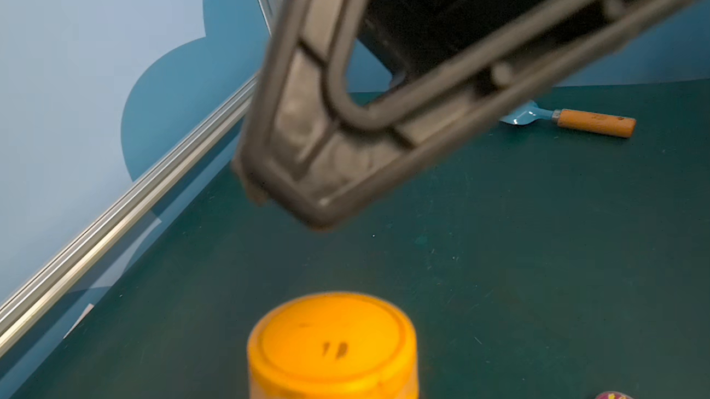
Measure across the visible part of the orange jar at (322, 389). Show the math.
True size ≈ 2.9 cm
Edge pixels: (250, 389), (418, 389)
Size in the image = 418 - 250 = 168 px
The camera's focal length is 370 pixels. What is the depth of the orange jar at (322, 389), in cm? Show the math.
Depth = focal length · true size / size in the image = 370 · 2.9 / 168 = 6.4 cm
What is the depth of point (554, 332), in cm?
31.3
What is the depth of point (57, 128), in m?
0.438
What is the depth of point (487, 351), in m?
0.315
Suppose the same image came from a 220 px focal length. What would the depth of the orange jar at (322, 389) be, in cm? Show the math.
Depth = focal length · true size / size in the image = 220 · 2.9 / 168 = 3.8 cm
